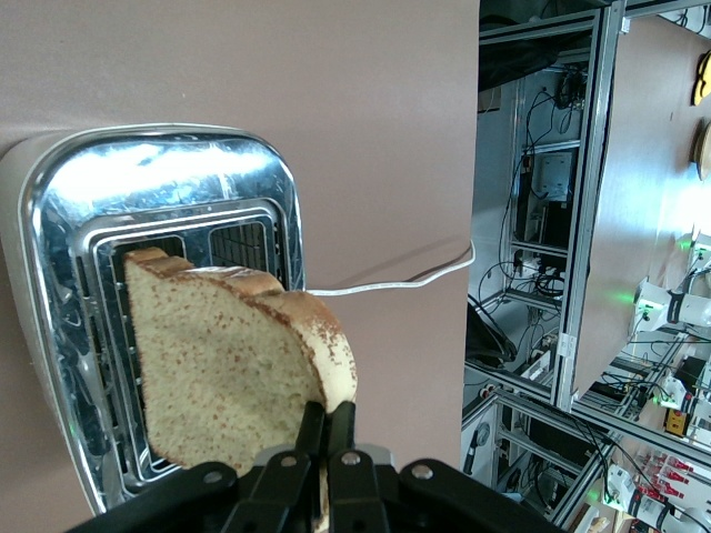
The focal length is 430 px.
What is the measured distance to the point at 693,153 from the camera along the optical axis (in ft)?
6.421

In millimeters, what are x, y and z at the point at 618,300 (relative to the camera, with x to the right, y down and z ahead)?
(972, 120, 1595)

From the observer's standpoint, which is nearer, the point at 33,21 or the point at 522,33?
the point at 33,21

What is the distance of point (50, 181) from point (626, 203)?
160.9 cm

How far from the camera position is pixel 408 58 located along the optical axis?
57.8 centimetres

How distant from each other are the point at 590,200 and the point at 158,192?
4.231ft

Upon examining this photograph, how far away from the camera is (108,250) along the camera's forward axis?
0.687 feet

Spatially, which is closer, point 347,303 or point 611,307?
point 347,303

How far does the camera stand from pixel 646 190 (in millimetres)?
1553

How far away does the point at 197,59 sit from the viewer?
0.392 metres

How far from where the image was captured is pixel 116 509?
9.8cm

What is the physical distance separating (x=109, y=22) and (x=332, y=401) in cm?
36.5

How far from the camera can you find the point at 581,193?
1.244 m

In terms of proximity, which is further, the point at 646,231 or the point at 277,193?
the point at 646,231

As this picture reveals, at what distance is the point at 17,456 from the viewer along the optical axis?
35.5cm

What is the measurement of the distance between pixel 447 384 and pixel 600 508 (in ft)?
6.014

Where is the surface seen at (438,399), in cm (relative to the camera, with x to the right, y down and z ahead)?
(15.0, 24.6, 80.7)

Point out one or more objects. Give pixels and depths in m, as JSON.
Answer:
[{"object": "brown speckled bread", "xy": [223, 368], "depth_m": 0.173}]
